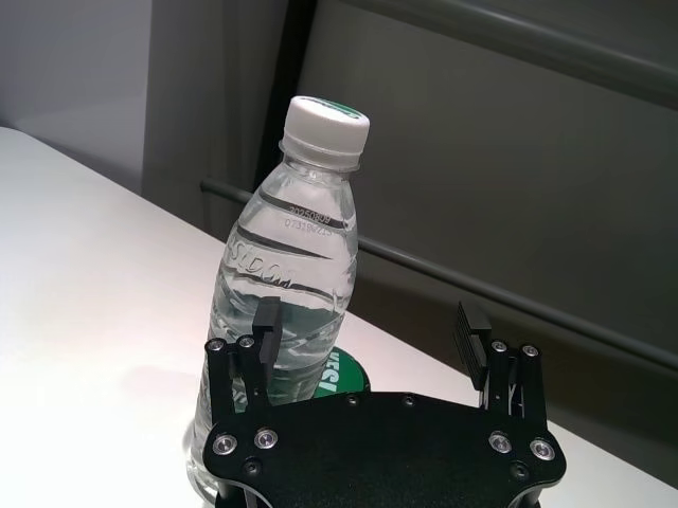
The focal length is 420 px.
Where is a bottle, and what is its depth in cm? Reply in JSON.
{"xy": [290, 251], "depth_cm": 14.1}
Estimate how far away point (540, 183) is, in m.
0.733
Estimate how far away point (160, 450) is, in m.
0.249
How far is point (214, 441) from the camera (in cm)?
10.0
